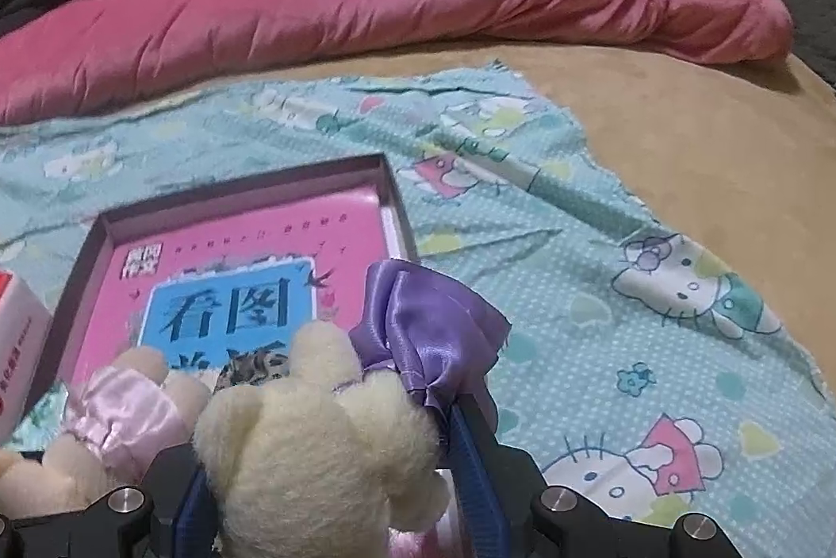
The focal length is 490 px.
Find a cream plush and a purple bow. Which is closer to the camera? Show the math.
Cream plush: pixel (316, 460), depth: about 9.0 cm
Purple bow: pixel (426, 328), depth: about 12.1 cm
Comparison: 9.0 < 12.1
Answer: cream plush
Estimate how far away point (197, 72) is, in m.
0.546
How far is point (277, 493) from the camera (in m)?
0.086
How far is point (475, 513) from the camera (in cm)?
8.5
